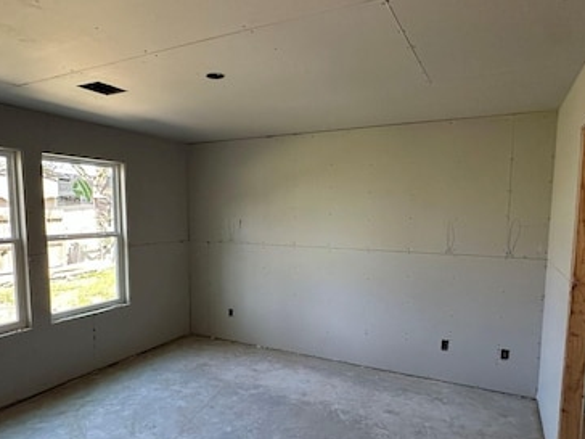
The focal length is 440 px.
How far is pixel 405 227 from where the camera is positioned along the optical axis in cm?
428

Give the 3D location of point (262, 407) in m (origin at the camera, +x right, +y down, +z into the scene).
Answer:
(-0.25, 1.54, 3.48)

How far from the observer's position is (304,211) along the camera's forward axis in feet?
15.8

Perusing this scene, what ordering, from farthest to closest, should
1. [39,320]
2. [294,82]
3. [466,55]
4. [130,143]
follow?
[130,143]
[39,320]
[294,82]
[466,55]

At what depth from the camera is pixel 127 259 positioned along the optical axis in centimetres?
462

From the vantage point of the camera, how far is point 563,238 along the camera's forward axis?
2915 millimetres

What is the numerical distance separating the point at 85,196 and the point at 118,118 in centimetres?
85

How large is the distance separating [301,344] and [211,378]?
1191 mm

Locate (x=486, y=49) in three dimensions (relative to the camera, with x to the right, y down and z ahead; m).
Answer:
(0.98, -0.85, 2.38)

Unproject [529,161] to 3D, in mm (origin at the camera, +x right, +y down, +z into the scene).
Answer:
(1941, -454, 3796)

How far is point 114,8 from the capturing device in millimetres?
1888

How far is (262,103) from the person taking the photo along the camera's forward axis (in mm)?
3511

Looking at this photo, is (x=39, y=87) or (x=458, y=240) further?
(x=458, y=240)

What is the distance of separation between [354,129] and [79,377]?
357 cm

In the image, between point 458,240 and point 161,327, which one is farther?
point 161,327

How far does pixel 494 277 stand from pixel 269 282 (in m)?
2.33

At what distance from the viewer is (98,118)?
3991mm

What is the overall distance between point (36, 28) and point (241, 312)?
150 inches

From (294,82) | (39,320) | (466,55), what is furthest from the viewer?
(39,320)

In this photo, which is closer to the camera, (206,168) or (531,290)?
(531,290)

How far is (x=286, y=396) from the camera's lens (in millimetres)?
3719

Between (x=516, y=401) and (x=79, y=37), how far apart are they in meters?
4.11

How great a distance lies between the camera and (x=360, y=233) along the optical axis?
14.8 ft
